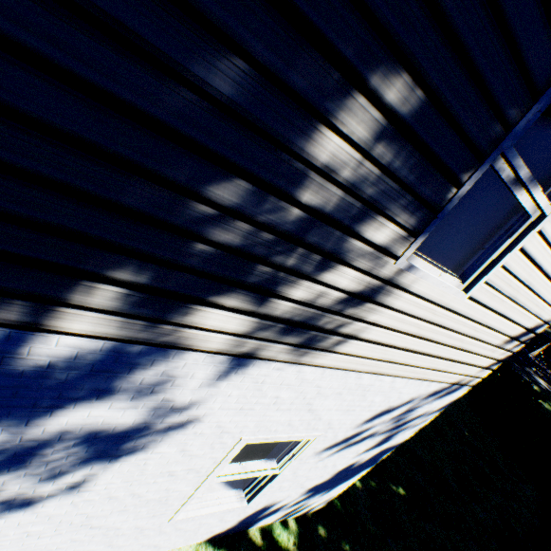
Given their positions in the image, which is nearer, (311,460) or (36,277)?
(36,277)

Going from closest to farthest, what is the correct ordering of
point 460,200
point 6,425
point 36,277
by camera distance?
point 36,277 → point 6,425 → point 460,200

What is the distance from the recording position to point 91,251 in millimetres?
1190

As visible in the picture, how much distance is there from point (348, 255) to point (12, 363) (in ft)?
5.63

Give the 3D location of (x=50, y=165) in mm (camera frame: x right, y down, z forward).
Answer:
(-723, -353, 979)

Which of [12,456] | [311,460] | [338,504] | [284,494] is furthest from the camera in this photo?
[338,504]

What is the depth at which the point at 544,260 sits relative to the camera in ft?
8.46

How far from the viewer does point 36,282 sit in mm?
1184

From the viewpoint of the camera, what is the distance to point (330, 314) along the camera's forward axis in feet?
6.50

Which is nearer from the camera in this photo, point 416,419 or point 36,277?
point 36,277

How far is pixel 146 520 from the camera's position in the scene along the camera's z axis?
2.95 meters

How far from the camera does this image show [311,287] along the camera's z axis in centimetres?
176

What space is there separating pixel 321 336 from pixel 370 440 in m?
2.67

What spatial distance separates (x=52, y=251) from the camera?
3.73ft

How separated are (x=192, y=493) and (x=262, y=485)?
3.28ft

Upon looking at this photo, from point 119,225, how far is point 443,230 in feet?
15.8

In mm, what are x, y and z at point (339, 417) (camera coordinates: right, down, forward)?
(650, 1458, 3087)

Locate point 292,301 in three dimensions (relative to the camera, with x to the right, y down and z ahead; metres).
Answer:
(0.10, 0.15, 1.77)

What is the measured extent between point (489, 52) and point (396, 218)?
76 cm

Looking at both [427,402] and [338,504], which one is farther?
[338,504]

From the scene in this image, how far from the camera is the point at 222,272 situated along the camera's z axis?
1473 mm

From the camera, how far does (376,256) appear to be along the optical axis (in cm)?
180

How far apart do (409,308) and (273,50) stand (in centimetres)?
190
